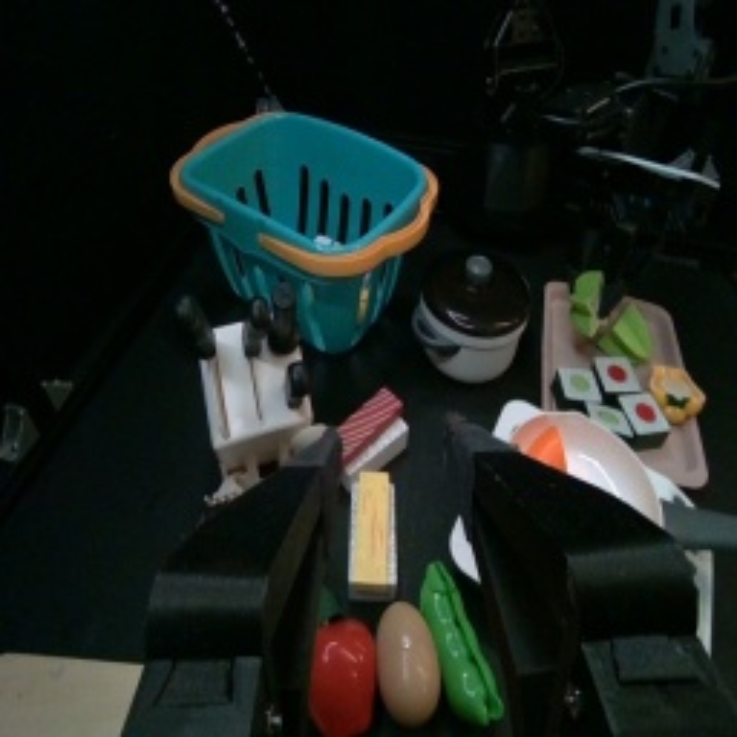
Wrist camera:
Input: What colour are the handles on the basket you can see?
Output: Orange
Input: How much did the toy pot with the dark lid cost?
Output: I can't tell the pot's price from this photo.
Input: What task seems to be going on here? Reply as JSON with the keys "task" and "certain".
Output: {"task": "handling toy food and kitchen items on a dark table", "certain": false}
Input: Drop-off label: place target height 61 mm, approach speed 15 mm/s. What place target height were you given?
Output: The place target height given is 61 mm.
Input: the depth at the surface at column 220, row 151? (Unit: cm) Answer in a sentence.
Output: That's 55.2 cm.
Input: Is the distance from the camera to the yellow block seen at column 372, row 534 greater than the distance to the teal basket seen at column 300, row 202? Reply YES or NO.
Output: NO
